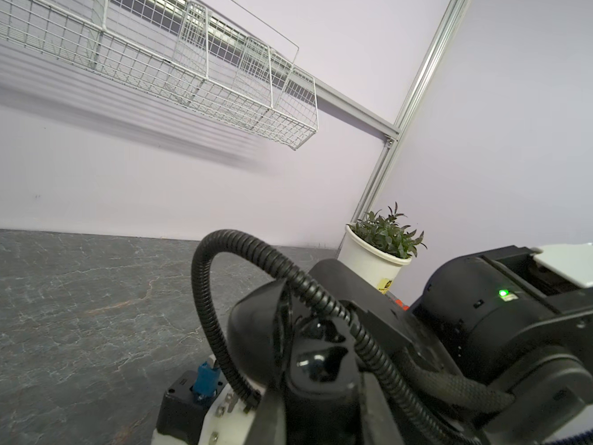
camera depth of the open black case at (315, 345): 8.3 cm.
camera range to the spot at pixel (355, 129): 84.3 cm.
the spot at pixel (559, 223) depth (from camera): 62.6 cm.
